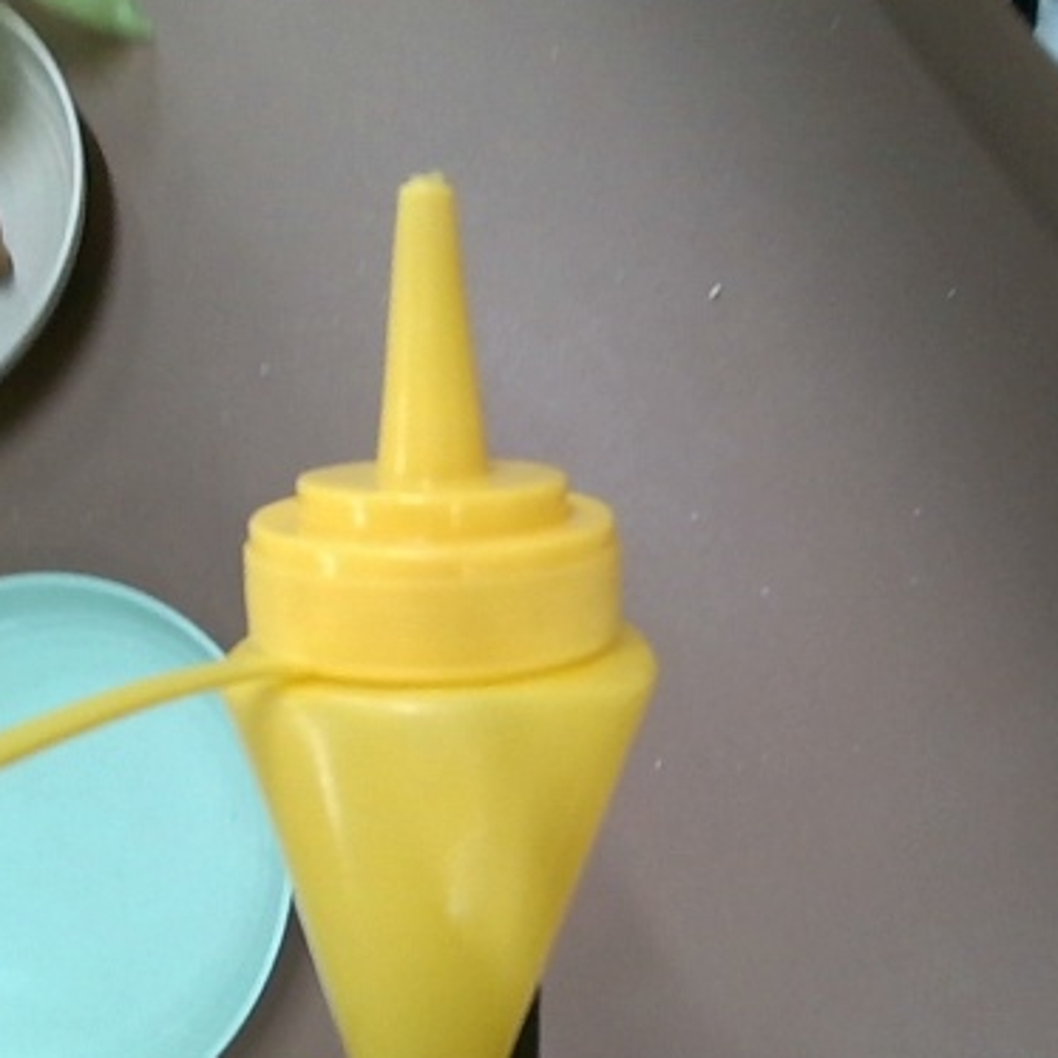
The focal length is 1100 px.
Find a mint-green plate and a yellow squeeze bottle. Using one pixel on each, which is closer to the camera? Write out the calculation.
Mint-green plate: at (32, 954), depth ≈ 39.9 cm
Yellow squeeze bottle: at (435, 585), depth ≈ 10.9 cm
Depths: 10.9 < 39.9
Closer to the camera: yellow squeeze bottle
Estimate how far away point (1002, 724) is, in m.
0.375
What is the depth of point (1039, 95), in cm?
40.4
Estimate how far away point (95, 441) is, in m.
0.431
